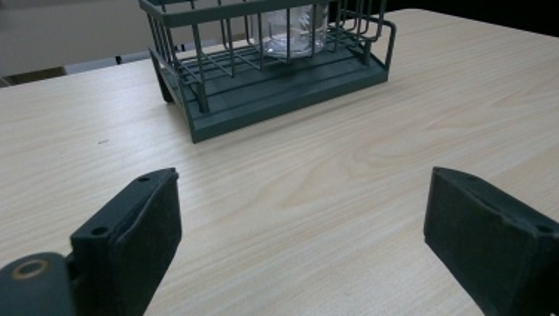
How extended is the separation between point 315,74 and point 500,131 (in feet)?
0.600

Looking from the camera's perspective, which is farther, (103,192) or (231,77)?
(231,77)

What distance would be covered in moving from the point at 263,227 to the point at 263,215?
0.011m

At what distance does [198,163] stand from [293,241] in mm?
109

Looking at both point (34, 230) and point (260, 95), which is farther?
point (260, 95)

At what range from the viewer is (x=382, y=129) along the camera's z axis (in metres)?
0.297

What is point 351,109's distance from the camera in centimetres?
33.0

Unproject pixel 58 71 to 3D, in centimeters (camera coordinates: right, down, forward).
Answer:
(-112.0, -43.8, 162.5)

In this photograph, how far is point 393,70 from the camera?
1.353 ft

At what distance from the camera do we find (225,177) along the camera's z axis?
0.807 ft

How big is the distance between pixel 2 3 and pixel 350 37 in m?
1.425

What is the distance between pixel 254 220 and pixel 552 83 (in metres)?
0.375

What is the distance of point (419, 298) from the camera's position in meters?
0.160

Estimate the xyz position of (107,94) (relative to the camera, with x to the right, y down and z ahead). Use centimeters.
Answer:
(-19.8, -7.4, 37.1)

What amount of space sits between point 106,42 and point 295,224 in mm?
1520

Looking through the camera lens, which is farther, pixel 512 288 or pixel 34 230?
pixel 34 230

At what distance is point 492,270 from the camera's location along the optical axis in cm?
7.3

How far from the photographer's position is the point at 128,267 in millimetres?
68

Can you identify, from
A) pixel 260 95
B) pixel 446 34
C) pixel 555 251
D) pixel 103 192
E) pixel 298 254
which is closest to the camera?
pixel 555 251

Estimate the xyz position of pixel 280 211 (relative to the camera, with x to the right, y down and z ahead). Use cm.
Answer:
(0.0, 3.6, 21.5)

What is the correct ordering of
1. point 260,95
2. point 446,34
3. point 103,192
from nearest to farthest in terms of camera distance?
point 103,192, point 260,95, point 446,34

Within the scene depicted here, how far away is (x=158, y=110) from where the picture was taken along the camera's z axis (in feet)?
1.101

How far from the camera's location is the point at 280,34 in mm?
325
